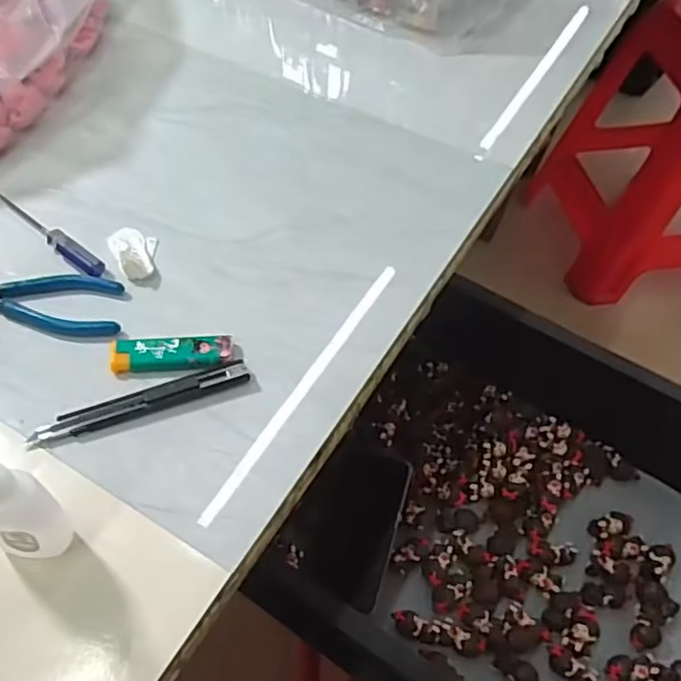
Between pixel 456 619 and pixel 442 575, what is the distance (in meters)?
0.043

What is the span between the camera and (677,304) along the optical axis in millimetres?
1643

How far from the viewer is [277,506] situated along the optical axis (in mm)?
365

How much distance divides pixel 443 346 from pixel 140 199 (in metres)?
0.431

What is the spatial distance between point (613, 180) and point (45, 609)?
1463mm

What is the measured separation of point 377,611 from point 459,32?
550 millimetres

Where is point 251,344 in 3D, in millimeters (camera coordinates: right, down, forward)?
(-60, 3, 431)

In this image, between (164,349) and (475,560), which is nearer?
(164,349)

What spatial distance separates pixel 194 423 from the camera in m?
0.386

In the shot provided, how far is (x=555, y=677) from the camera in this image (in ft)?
2.003

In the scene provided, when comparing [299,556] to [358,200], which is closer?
[358,200]

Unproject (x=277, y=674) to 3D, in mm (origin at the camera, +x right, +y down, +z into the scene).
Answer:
(-94, 514, 937)

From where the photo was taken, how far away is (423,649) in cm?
59.8

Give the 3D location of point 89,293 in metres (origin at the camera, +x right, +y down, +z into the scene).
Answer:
(-0.175, -0.033, 0.436)

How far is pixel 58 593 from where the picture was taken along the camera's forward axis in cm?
31.5

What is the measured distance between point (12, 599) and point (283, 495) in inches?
6.34

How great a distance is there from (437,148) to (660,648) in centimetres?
50.7

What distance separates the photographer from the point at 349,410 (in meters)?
0.415

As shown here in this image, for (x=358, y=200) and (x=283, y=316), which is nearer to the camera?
(x=283, y=316)

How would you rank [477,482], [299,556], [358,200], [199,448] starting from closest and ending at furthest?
1. [199,448]
2. [358,200]
3. [299,556]
4. [477,482]

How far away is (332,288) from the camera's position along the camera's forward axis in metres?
0.473

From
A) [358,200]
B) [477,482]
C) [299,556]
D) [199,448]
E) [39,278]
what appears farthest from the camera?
[477,482]

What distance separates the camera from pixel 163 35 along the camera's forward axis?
630 mm
